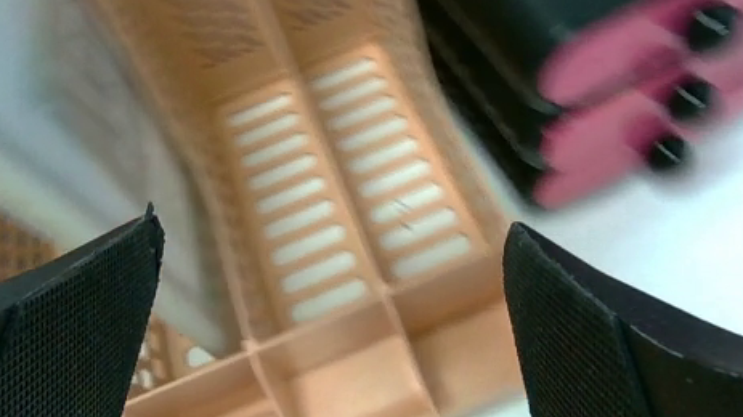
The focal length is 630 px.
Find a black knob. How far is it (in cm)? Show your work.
Pixel: (714, 21)
Edges: (699, 51), (723, 4)
Apparent span = √((723 − 699)² + (51 − 4)²) = 53 px
Real span ≈ 2.6 cm
Distance = focal length × real span ÷ apparent span = 630 × 2.6 ÷ 53 = 30.9 cm
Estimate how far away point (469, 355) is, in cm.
40.5
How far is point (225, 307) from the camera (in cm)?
37.9
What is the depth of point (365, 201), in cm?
48.3
